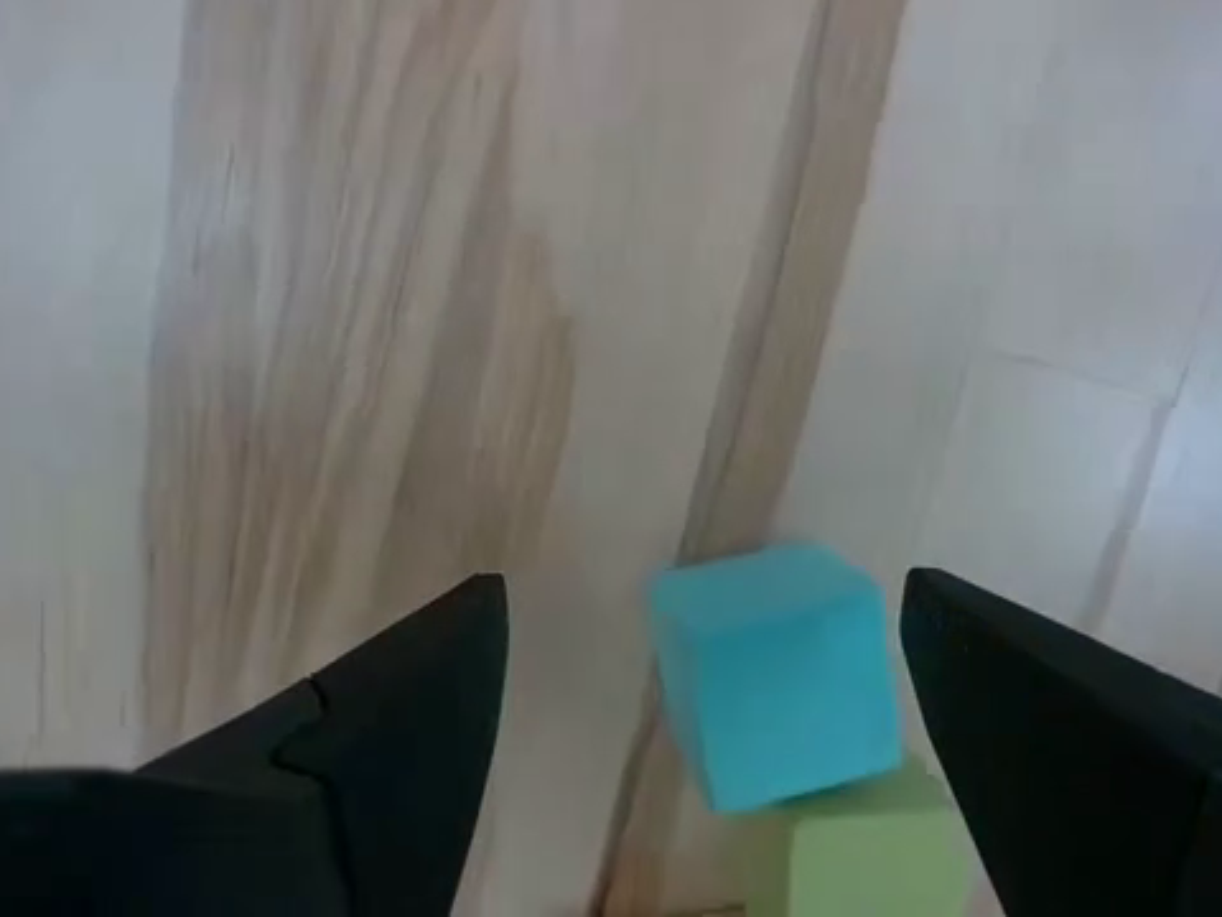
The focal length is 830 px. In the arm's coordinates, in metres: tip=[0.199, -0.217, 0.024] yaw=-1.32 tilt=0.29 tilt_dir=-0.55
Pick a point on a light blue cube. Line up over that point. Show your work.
Light blue cube: at (770, 615)
Going straight down, the gripper lands at: (673, 577)
Gap right in the picture ≈ 0.011 m
Gap up in the picture ≈ -0.003 m
Picture right, in the arm's axes = (cos(yaw), sin(yaw)) = (cos(-1.32), sin(-1.32)) = (0.248, -0.969)
Picture up, in the arm's axes = (-sin(yaw), cos(yaw)) = (0.969, 0.248)
Move = gap right × picture right + gap up × picture up = 0.011 × (0.248, -0.969) + (-0.003) × (0.969, 0.248) = (0.000, -0.011) m
Target = tip + move = (0.199, -0.217) + (0.000, -0.011) = (0.199, -0.228) m
Distance to move = √(0.000² + (-0.011)²) = 0.011 m
Lined up before the move (within 0.02 m)? 0.011 < 0.02, so yes
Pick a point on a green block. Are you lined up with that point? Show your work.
Green block: at (851, 852)
Going straight down, the gripper lands at: (673, 577)
Gap right in the picture ≈ 0.022 m
Gap up in the picture ≈ -0.038 m
Picture right, in the arm's axes = (cos(yaw), sin(yaw)) = (cos(-1.32), sin(-1.32)) = (0.248, -0.969)
Picture up, in the arm's axes = (-sin(yaw), cos(yaw)) = (0.969, 0.248)
Move = gap right × picture right + gap up × picture up = 0.022 × (0.248, -0.969) + (-0.038) × (0.969, 0.248) = (-0.031, -0.031) m
Target = tip + move = (0.199, -0.217) + (-0.031, -0.031) = (0.168, -0.248) m
Distance to move = √((-0.031)² + (-0.031)²) = 0.044 m
Lined up (within 0.02 m)? 0.044 ≥ 0.02, so no
